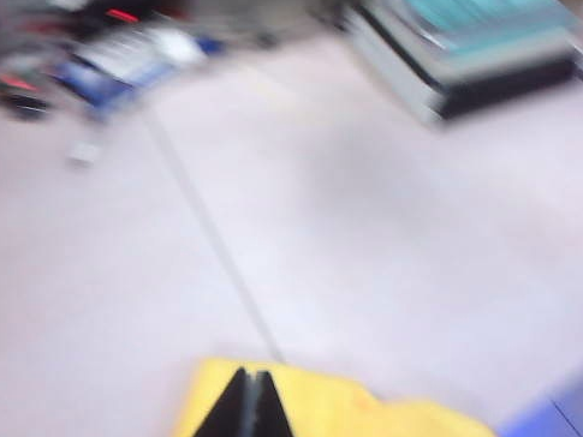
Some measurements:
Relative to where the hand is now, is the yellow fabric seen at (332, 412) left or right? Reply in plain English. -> right
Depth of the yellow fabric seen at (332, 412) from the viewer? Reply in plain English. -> Around 0.429 m.
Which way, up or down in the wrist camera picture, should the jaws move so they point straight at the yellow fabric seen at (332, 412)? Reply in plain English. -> Down, in the image.
